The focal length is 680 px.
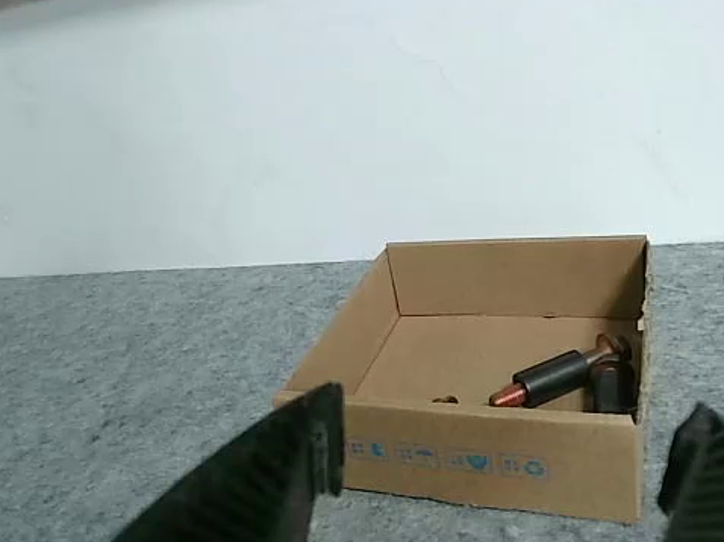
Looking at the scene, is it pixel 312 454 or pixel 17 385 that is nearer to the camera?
pixel 312 454

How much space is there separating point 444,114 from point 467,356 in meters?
0.169

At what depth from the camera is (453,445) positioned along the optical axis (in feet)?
0.892

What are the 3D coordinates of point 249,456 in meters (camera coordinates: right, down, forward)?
(-0.017, 0.028, 0.102)

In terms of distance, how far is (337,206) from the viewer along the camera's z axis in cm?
51.2

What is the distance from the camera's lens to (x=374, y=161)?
48.4 cm

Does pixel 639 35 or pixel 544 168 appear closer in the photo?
pixel 639 35

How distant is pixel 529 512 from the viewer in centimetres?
27.7

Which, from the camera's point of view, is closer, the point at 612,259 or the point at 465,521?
the point at 465,521

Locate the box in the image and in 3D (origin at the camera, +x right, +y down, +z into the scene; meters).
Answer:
[483,464], at (0.049, 0.077, 0.271)

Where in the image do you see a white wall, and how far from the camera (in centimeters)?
(377, 93), 45.9 centimeters

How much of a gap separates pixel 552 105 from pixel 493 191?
2.79 inches

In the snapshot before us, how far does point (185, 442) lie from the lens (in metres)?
0.371

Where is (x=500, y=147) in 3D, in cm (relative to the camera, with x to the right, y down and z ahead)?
(9.2, -8.2, 45.2)

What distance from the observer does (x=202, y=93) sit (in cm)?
49.9

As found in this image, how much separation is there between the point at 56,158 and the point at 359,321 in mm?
334

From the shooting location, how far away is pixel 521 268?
38.7 cm

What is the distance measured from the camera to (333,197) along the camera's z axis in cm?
50.9

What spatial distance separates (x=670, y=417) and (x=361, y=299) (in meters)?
0.167
